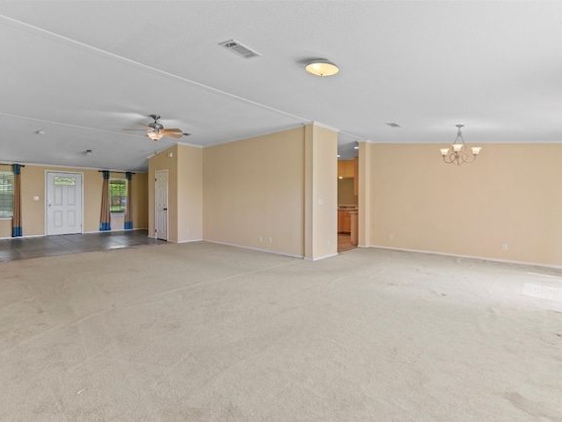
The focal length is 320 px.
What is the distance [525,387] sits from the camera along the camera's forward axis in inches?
86.9

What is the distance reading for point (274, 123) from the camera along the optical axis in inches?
249

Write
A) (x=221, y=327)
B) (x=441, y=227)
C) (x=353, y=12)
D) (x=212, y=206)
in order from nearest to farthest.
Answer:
1. (x=353, y=12)
2. (x=221, y=327)
3. (x=441, y=227)
4. (x=212, y=206)

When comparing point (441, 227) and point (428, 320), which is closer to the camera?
point (428, 320)

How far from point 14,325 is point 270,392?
8.89 feet

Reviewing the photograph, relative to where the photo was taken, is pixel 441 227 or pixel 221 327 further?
pixel 441 227

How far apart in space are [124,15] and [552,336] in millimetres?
4686

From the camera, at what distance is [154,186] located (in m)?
9.92

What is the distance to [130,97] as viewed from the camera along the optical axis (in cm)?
474

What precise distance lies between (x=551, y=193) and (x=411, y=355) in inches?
225

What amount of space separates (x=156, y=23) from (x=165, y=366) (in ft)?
8.94

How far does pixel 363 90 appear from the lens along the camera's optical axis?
4.19 meters

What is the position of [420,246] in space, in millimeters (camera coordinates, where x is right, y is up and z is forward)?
(3266, -834, 7595)

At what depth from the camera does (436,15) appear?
241 centimetres

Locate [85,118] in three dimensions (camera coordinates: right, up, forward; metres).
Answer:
(-3.66, 1.74, 6.04)

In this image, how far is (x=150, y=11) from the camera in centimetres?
248

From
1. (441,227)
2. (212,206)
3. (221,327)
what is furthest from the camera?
(212,206)

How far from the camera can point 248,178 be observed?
7858mm

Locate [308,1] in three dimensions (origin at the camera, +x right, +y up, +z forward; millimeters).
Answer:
(197, 1493, 2307)

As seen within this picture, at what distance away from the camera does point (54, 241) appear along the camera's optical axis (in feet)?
30.0

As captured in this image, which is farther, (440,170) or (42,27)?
(440,170)

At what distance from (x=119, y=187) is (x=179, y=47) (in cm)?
1034

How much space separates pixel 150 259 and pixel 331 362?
4.98m
